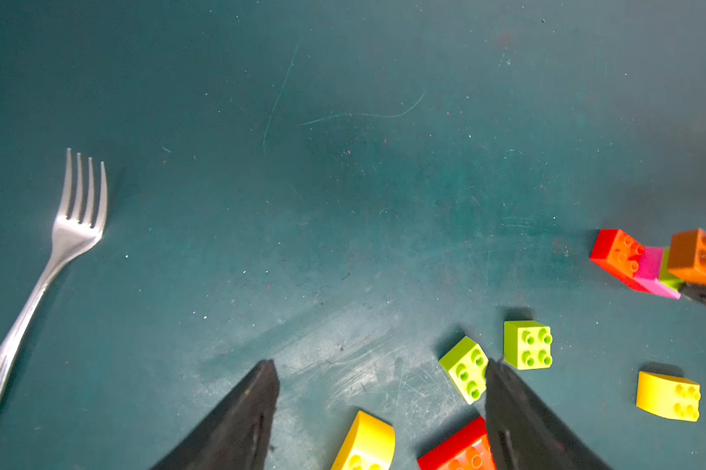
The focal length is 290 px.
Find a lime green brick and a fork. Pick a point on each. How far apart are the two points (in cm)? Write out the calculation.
Lime green brick: at (464, 362), depth ≈ 22.6 cm
Fork: at (76, 234), depth ≈ 18.4 cm
Difference in the image plane ≈ 27.6 cm
Depth difference = 22.6 - 18.4 = 4.2 cm
Distance = √(difference in the image plane² + depth difference²) = √(27.6² + 4.2²) = 27.9 cm
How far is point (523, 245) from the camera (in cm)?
26.0
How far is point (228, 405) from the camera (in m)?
0.073
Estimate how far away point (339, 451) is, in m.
0.216
